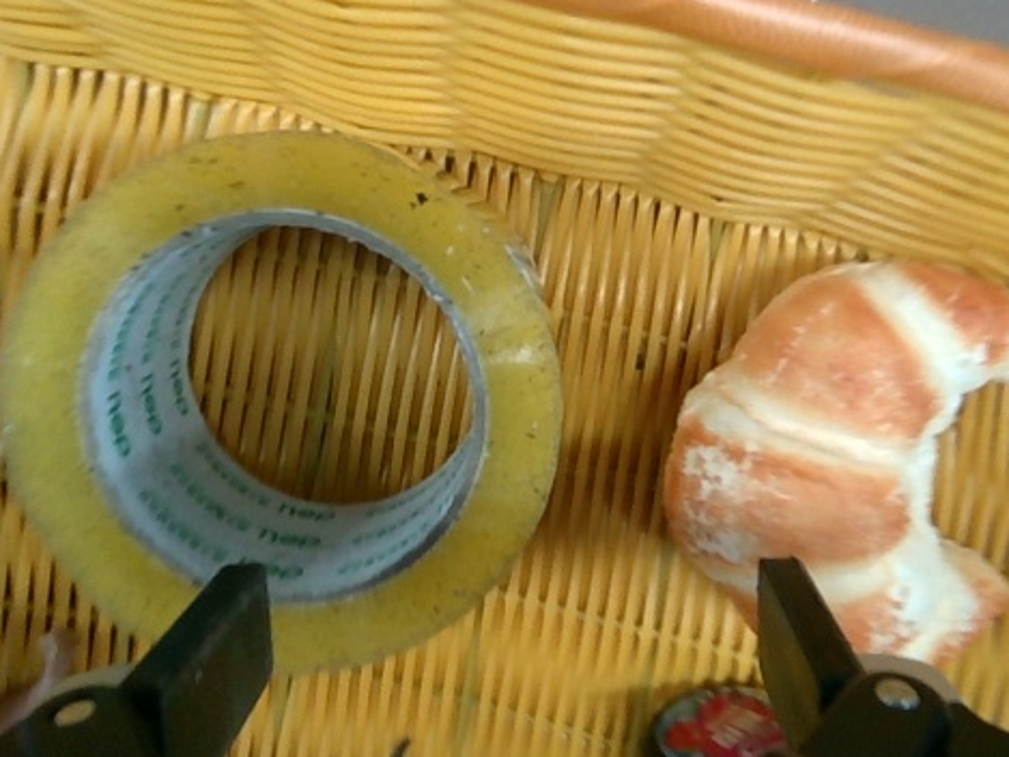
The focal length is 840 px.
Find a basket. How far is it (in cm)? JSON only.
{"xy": [687, 138], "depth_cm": 17.8}
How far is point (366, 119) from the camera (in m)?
0.194
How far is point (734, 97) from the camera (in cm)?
16.0
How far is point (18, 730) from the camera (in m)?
0.101
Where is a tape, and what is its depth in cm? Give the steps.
Pixel: (138, 502)
Edge pixels: (8, 324), (554, 466)
Apparent size = √((554 - 8)² + (466 - 324)²) = 564 px
Actual size ≈ 11.1 cm
Distance = focal length · actual size / apparent size = 840 · 11.1 / 564 = 16.5 cm
